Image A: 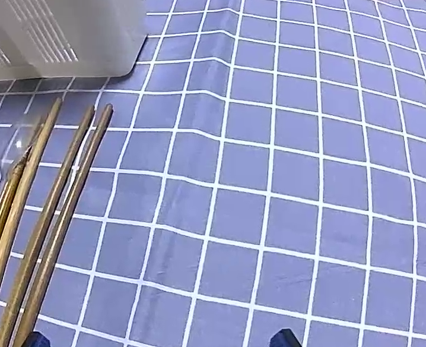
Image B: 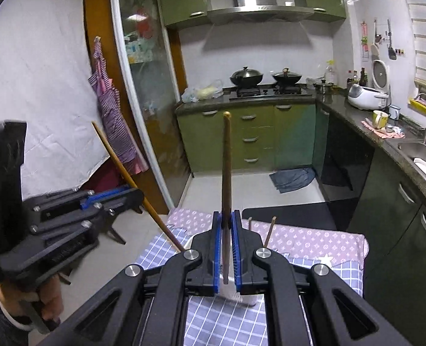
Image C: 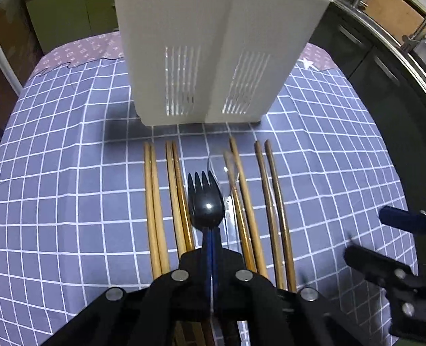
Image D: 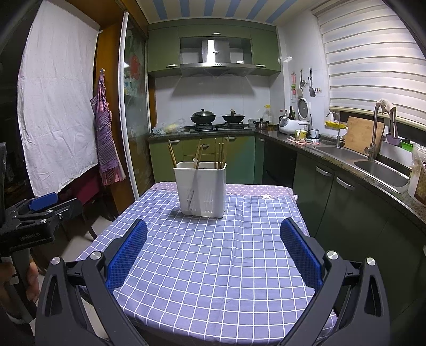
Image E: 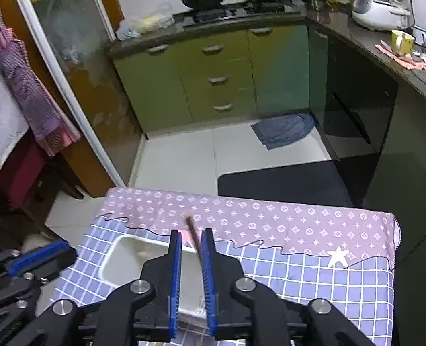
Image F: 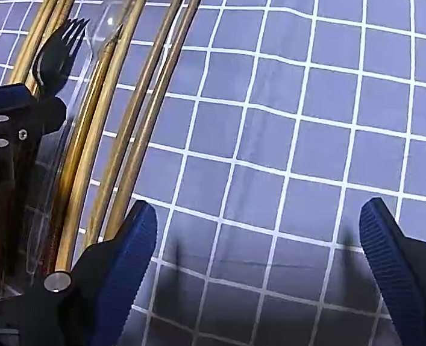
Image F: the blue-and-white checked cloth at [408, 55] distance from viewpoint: 15.9 centimetres
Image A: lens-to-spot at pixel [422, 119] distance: 19.9 centimetres
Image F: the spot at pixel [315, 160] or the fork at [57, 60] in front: the spot at pixel [315, 160]
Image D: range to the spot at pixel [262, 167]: 180.3 centimetres
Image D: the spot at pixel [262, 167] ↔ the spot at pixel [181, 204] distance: 147.4 centimetres
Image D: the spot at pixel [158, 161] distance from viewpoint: 192.7 centimetres
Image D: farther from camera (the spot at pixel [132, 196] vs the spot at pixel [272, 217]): the spot at pixel [132, 196]
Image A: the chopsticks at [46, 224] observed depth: 17.7 centimetres
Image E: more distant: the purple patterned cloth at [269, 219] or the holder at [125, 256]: the purple patterned cloth
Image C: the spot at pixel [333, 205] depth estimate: 20.0 centimetres
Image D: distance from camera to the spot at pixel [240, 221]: 46.7 centimetres
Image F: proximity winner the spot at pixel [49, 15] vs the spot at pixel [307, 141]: the spot at pixel [307, 141]
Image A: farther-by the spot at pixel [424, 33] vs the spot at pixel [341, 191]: 6.1 centimetres
